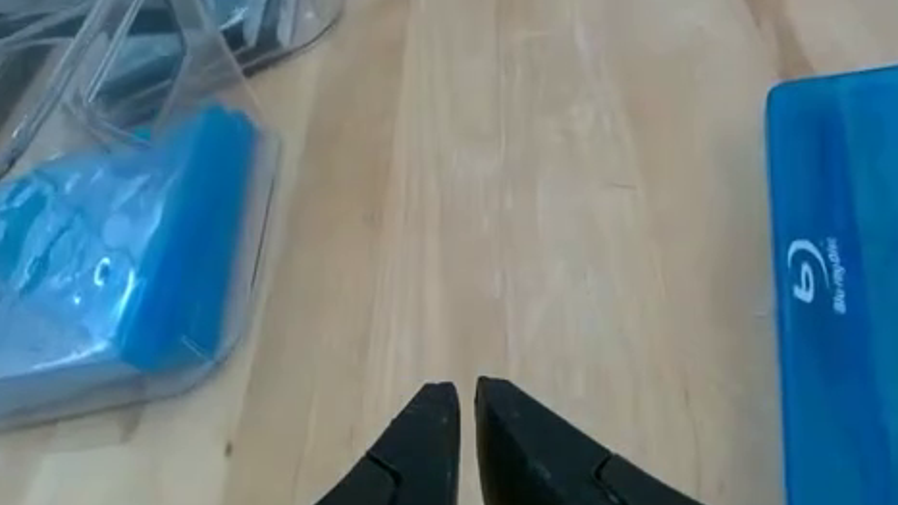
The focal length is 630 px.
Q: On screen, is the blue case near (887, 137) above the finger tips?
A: Yes.
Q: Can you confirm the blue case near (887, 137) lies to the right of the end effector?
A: Yes.
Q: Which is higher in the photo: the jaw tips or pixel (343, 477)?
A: The jaw tips.
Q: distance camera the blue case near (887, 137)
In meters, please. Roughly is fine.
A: 0.16m.
